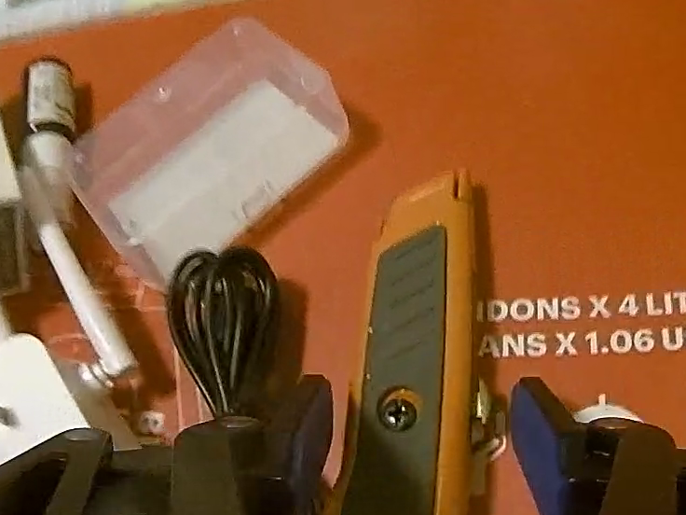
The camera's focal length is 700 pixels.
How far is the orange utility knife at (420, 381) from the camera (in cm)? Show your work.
True size ≈ 3.0 cm
Opposite edges: (359, 375), (478, 387)
Size in pixels = sqrt((478 - 359)^2 + (387 - 375)^2) = 120 px
Distance from the camera = focal length * true size / size in pixels = 700 * 3.0 / 120 = 17.5 cm
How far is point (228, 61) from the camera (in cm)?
23.6
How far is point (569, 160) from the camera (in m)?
0.218
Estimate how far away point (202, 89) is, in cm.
23.9
